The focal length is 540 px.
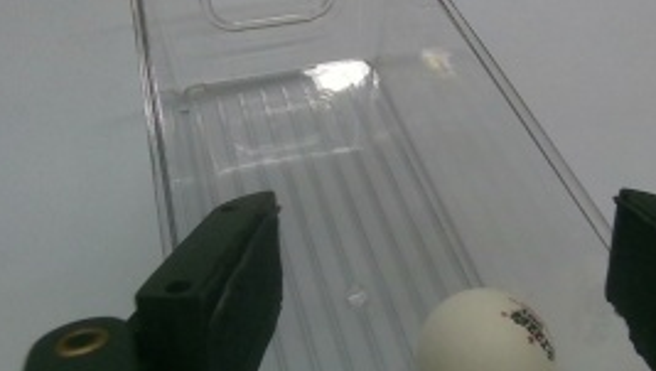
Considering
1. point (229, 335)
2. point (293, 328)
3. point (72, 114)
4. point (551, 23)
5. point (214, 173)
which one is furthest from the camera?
point (551, 23)

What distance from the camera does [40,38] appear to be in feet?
0.908

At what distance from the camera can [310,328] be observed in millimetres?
183

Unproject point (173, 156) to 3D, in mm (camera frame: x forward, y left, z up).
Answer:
(230, 63, 12)

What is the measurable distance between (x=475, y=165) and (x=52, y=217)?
0.553 ft

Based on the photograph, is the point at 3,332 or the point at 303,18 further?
the point at 303,18

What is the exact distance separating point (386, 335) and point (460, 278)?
0.036 metres

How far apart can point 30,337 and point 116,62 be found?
0.135m

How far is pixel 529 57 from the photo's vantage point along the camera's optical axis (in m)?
0.272

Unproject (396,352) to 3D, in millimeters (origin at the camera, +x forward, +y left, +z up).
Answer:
(177, -24, -56)

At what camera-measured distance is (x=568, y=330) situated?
7.10 inches

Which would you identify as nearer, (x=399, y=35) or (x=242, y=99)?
(x=399, y=35)

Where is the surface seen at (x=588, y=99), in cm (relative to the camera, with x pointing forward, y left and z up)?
(25.4, -13.0, 4.3)

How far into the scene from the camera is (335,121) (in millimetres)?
243

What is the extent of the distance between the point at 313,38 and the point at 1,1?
0.544 feet

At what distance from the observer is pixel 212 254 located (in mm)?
79

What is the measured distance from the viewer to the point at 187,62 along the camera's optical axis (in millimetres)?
244

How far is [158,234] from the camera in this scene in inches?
8.16

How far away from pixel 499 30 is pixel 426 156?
105mm

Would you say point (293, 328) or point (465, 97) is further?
point (465, 97)

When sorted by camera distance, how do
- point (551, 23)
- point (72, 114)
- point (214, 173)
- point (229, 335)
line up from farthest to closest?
point (551, 23) > point (72, 114) > point (214, 173) > point (229, 335)

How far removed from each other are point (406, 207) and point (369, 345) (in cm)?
6.0

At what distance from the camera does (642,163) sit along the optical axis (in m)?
0.228
